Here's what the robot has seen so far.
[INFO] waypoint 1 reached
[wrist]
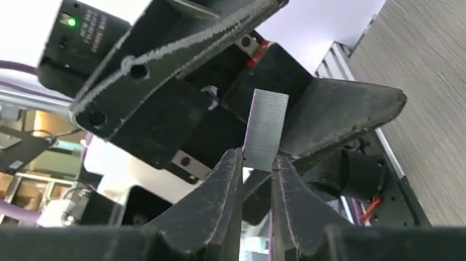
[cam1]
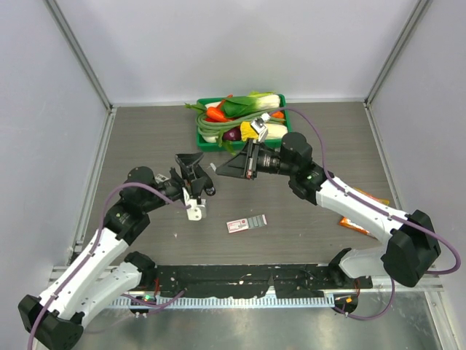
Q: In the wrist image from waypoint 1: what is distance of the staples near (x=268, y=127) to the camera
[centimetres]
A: 15.1 cm.
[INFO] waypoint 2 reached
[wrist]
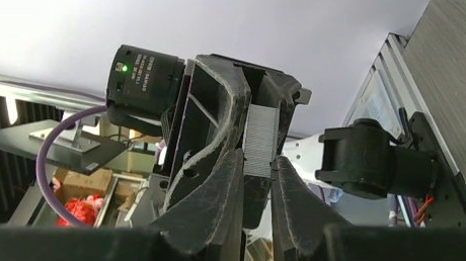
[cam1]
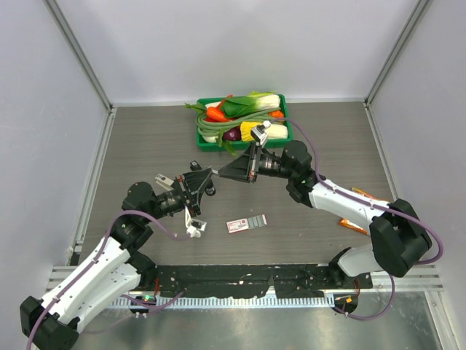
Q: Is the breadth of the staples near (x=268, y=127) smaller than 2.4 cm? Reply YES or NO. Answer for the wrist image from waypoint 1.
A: YES.
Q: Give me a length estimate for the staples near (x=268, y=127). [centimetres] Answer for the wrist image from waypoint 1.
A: 3.0 cm.
